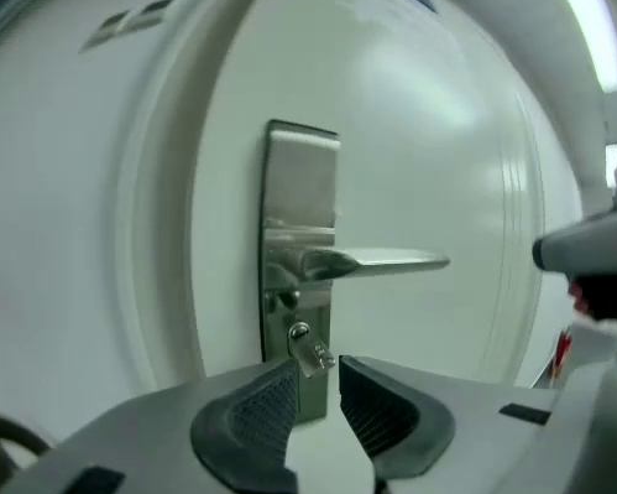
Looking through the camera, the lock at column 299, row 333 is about 0.161 metres away.
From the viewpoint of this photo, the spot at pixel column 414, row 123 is 0.215 metres away.
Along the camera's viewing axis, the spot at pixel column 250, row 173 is 0.157 metres out.
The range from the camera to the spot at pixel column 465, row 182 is 0.252 metres.
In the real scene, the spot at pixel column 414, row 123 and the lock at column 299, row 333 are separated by 0.301 metres, point to point.
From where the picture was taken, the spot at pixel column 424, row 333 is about 0.229 metres away.
